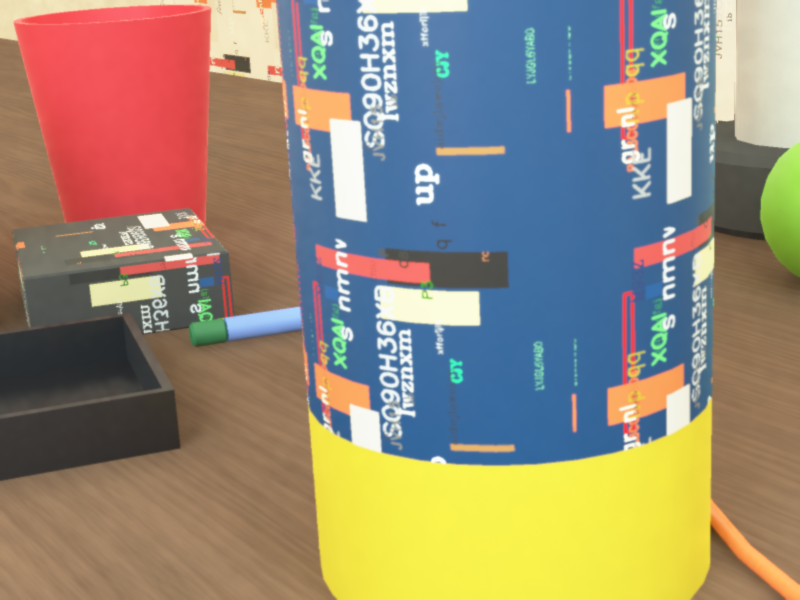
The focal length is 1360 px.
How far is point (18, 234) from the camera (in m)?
0.526
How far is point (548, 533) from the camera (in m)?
0.263
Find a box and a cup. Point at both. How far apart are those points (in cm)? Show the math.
Box: at (125, 271), depth ≈ 47.4 cm
Cup: at (122, 106), depth ≈ 55.1 cm
Offset across the image ≈ 7.0 cm
Depth offset = 55.1 - 47.4 = 7.7 cm
Straight-line distance = √(offset across the image² + depth offset²) = √(7.0² + 7.7²) = 10.4 cm
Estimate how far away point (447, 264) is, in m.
0.249
